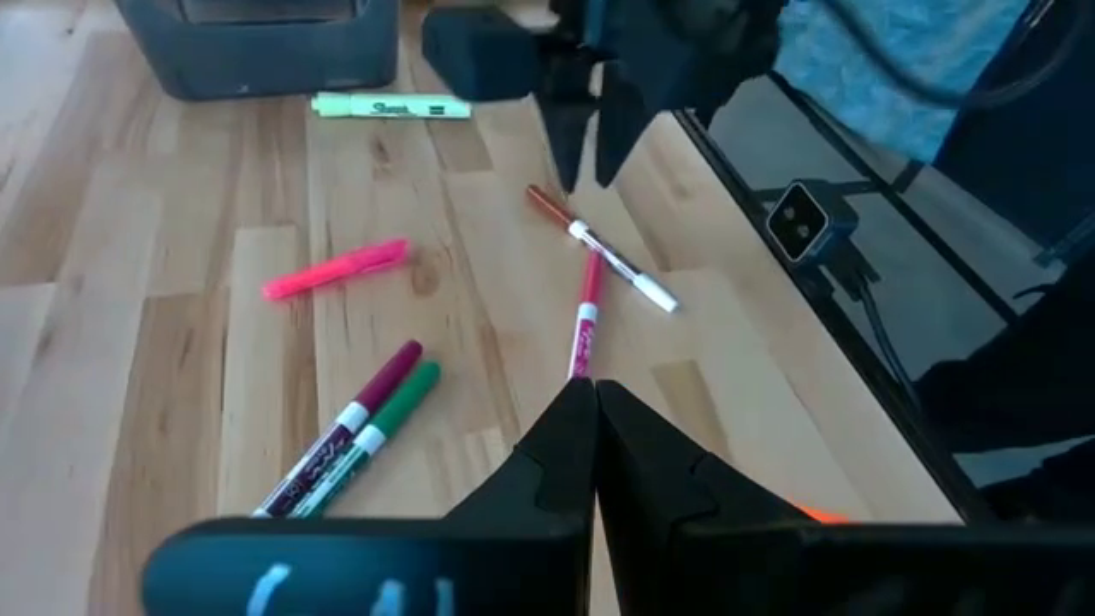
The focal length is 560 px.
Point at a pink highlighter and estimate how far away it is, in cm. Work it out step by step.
Location: (334, 271)
Edge pixels: (263, 291), (410, 247)
Apparent size = √((410 - 263)² + (291 - 247)²) = 153 px
Physical size ≈ 8.8 cm
Depth = focal length · physical size / apparent size = 560 · 8.8 / 153 = 32.2 cm
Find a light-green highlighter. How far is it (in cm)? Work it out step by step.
Location: (392, 105)
Edge pixels: (312, 104), (471, 107)
Apparent size = √((471 - 312)² + (107 - 104)²) = 159 px
Physical size ≈ 12.3 cm
Depth = focal length · physical size / apparent size = 560 · 12.3 / 159 = 43.3 cm
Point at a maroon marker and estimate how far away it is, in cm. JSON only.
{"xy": [353, 416], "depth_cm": 26.8}
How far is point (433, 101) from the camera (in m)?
0.444
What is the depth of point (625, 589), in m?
0.082
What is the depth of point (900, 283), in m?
1.772
